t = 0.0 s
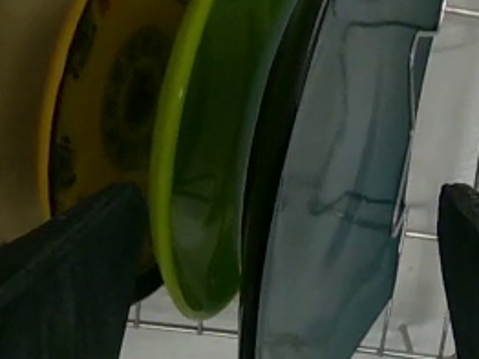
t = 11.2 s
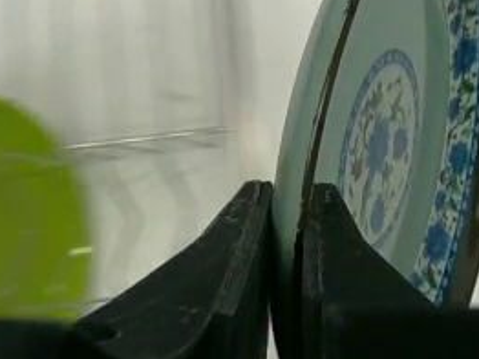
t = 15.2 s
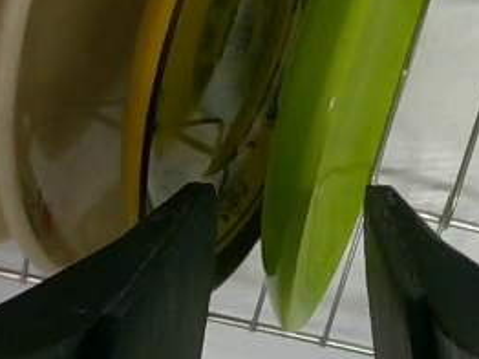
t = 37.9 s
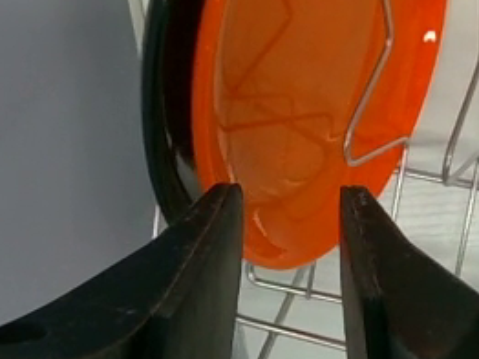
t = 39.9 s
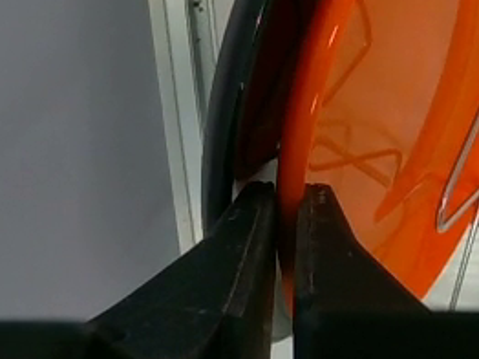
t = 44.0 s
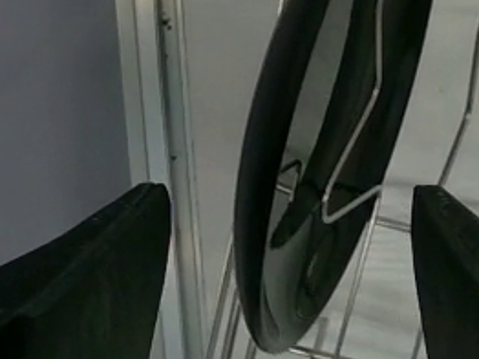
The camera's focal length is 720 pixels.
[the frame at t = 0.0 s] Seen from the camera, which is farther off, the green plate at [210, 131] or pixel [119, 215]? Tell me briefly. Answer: The green plate at [210, 131], I'd say.
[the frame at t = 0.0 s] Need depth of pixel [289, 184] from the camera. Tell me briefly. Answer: About 16.6 cm.
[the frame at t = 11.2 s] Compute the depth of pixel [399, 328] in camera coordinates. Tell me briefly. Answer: Roughly 3.5 cm.
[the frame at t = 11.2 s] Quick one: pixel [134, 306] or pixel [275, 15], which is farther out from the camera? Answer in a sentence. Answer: That would be pixel [275, 15].
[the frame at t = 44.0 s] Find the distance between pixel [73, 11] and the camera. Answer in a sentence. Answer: Its depth is about 28.2 cm.
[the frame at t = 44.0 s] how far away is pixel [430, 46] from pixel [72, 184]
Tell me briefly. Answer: roughly 15.2 cm
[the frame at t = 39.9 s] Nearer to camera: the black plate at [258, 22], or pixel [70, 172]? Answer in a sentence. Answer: Pretty sure it's the black plate at [258, 22].
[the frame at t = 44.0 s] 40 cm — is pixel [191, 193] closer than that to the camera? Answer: yes
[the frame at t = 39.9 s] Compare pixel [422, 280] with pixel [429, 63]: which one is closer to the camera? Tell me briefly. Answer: Should be pixel [429, 63].
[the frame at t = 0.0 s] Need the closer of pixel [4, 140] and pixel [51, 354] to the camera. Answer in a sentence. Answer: Pixel [51, 354] is the nearer one.
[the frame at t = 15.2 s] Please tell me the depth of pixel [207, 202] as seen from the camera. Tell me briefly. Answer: 14.3 cm.
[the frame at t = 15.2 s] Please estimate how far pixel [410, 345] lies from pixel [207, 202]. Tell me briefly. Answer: ~7.1 cm
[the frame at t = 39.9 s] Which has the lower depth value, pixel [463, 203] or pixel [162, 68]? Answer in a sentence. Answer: Pixel [463, 203] is closer.
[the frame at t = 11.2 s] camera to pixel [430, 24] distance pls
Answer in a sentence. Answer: It's about 20.2 cm away.
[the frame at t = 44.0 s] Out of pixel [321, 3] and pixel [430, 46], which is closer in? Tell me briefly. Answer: Pixel [321, 3], I think.
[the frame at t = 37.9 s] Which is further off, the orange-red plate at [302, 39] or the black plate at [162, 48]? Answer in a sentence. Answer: I'd go with the orange-red plate.
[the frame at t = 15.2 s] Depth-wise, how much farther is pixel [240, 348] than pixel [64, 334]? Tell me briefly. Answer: 24.1 cm farther.
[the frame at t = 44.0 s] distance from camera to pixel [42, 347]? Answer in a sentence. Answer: Pixel [42, 347] sits about 8.8 cm away.
